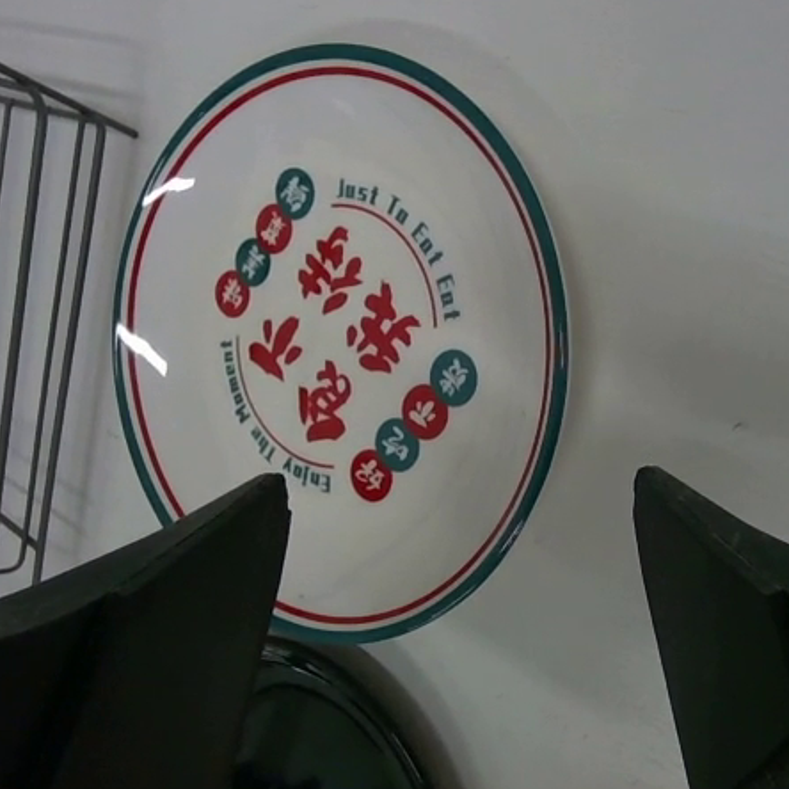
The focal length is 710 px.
lateral correction for the patterned plate seen at (342, 318):
left
lateral correction for the rack seen at (9, 153):
left
remaining stroke from the jaw tips to the patterned plate seen at (342, 318):
0.103m
